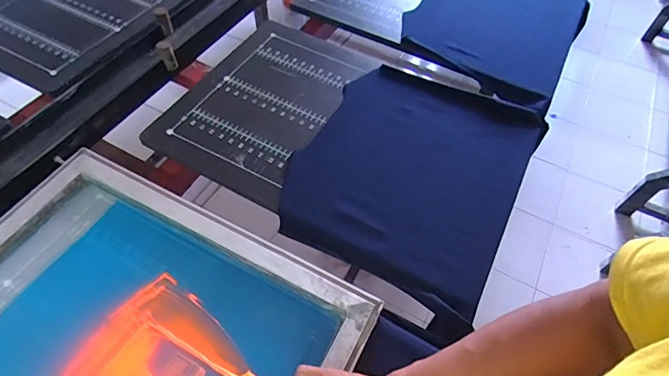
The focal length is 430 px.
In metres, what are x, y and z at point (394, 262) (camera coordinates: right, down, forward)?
(0.086, 0.107, 0.612)

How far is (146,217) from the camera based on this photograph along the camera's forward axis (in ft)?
2.01

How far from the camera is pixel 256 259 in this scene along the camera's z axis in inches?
22.65

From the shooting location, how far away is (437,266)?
2.016ft

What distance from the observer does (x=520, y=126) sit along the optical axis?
76.9cm

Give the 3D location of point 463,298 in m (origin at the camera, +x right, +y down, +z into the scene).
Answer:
(0.175, 0.149, 0.578)

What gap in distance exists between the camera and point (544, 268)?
1.47 metres

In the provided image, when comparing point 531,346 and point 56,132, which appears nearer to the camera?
point 531,346

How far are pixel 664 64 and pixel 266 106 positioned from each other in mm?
2097

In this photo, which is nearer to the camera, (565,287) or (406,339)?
(406,339)

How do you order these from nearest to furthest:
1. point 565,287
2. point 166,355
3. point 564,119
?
point 166,355 < point 565,287 < point 564,119

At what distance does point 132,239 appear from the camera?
59.8 centimetres

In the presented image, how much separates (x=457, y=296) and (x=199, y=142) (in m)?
0.47

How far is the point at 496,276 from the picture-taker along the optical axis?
4.720 ft

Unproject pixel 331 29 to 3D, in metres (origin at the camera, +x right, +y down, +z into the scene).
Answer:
(-0.007, -0.344, 0.928)

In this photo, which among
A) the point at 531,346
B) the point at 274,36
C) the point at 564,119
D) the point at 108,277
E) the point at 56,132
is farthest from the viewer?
the point at 564,119

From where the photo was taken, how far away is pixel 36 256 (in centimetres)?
58.1

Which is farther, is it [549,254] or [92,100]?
[549,254]

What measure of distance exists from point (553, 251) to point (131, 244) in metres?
1.41

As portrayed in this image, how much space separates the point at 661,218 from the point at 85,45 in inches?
71.26

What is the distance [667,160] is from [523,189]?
0.60m

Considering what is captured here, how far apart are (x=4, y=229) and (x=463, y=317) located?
24.69 inches

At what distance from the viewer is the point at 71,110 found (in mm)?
703
